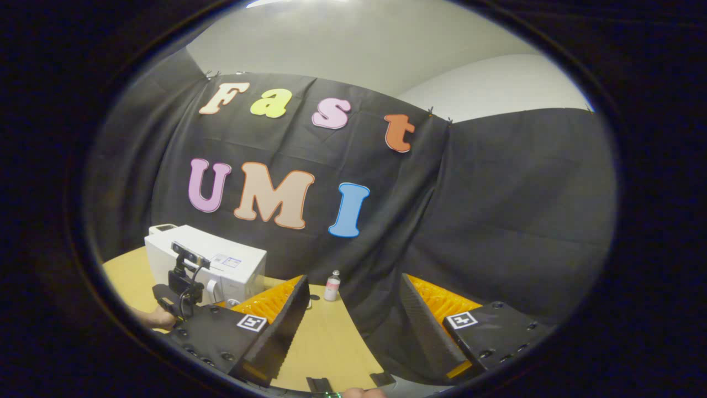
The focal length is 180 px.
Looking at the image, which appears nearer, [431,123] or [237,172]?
[237,172]

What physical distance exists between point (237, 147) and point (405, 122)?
0.944m

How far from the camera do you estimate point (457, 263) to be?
64.4 centimetres

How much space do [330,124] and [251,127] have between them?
43.0 centimetres

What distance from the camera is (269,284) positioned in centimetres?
72.5

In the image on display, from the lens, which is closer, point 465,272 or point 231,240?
point 465,272

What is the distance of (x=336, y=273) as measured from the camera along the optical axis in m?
0.764

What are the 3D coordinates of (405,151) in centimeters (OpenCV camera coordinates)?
(28.7, -32.0, 92.3)

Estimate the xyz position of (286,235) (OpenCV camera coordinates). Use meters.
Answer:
(-0.333, 0.184, 0.819)

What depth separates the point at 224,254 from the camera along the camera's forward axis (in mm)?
490

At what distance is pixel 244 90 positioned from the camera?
2.252 ft

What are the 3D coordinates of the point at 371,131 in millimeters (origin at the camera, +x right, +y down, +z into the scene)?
(97, -439, 891)

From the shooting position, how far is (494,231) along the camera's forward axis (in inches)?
21.06

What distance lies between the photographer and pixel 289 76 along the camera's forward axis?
763 mm

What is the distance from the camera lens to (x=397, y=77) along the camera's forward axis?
5.213 ft

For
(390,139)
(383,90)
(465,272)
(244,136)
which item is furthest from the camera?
(383,90)

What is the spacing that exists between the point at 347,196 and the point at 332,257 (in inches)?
14.68

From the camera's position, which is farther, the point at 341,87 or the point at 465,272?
the point at 341,87

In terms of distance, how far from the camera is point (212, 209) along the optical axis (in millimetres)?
695

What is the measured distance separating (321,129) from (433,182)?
2.346ft

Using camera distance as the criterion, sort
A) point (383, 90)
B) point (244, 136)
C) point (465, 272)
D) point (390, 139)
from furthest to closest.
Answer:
point (383, 90) > point (390, 139) > point (244, 136) > point (465, 272)

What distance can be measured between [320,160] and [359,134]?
0.267 meters

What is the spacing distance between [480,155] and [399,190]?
494mm
